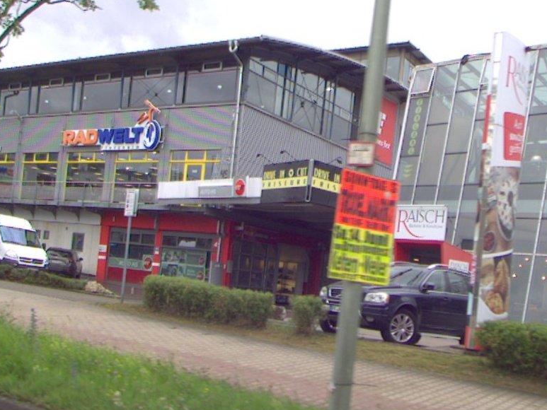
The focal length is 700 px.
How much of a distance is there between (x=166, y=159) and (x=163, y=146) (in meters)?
0.63

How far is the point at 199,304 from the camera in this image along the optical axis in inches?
558

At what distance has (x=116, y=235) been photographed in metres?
39.5

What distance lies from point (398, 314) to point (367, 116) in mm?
7893

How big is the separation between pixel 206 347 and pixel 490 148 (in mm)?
5905

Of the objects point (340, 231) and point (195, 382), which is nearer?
point (340, 231)

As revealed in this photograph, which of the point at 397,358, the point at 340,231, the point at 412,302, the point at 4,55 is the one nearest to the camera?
the point at 340,231

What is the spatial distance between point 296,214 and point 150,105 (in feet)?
32.4

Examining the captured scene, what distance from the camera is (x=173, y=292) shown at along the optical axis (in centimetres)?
1454

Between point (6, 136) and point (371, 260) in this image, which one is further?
point (6, 136)

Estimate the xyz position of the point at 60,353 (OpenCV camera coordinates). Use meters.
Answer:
(-2.28, 1.53, 7.45)

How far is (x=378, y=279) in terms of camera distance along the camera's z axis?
5.78 meters

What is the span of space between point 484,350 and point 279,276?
101ft

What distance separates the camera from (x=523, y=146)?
1322cm

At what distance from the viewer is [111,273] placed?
38.3 m

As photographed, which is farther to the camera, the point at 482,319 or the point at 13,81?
the point at 13,81

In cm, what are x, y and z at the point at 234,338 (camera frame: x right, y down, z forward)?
(-69, 228, 1222)

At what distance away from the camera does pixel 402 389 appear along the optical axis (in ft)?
29.5

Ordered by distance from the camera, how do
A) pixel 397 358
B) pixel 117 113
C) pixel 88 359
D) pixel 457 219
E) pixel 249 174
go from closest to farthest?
pixel 88 359, pixel 397 358, pixel 457 219, pixel 249 174, pixel 117 113

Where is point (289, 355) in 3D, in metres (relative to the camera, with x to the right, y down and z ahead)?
(0.25, 2.29, 10.89)

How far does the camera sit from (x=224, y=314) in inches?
542

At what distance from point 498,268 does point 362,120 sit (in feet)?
23.8

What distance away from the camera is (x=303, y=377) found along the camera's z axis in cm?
921
